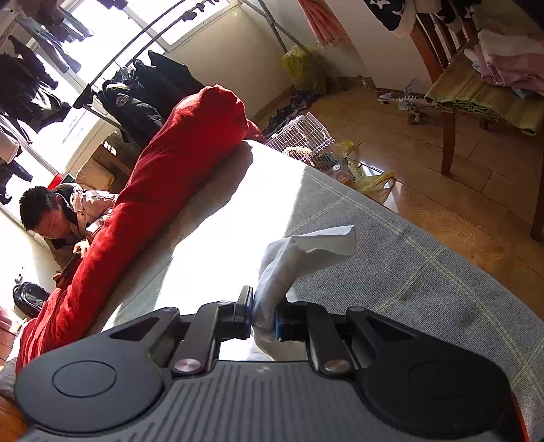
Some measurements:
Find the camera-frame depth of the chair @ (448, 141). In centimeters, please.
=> approximately 60.6cm
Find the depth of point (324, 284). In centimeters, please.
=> approximately 24.1cm
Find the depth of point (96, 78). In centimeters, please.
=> approximately 108.6cm
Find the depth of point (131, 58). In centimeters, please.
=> approximately 142.3cm
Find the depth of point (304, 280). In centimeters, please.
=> approximately 25.5cm
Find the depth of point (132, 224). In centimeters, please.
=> approximately 55.6cm
